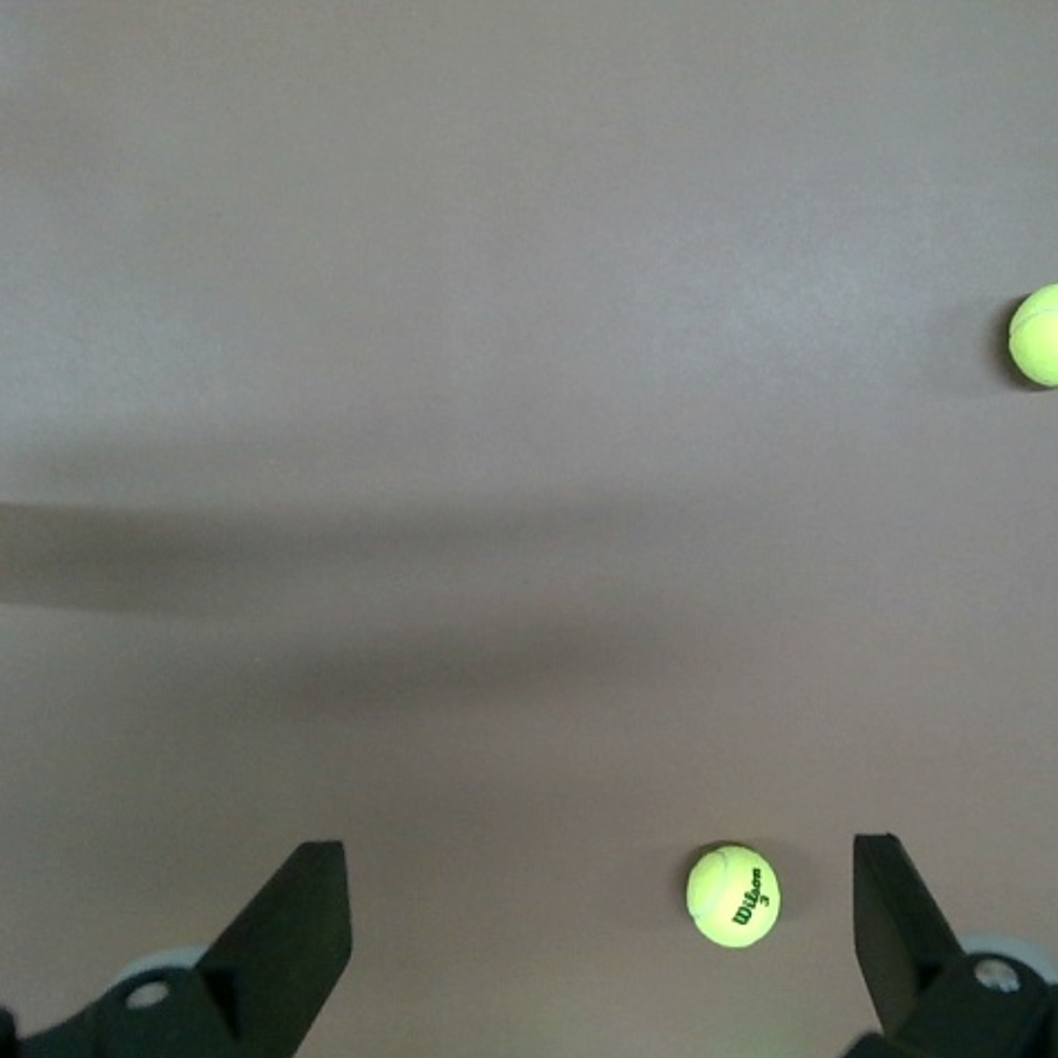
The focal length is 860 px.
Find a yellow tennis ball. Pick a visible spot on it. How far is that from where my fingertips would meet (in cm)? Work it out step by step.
Where the fingertips would meet: at (602, 850), depth ~ 16.4 cm
Yellow tennis ball: at (734, 896), depth ~ 60.9 cm
Forward = object depth - fingertip depth = 60.9 - 16.4 = 44.5 cm
Right of the fingertips ~ 6.4 cm
Down from the fingertips ~ 19.6 cm
Straight-line distance = sqrt(forward**2 + right**2 + down**2) = sqrt(44.5**2 + 6.4**2 + 19.6**2) = 49.0 cm
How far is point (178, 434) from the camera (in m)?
0.60
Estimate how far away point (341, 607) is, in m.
0.63
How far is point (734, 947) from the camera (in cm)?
67.6
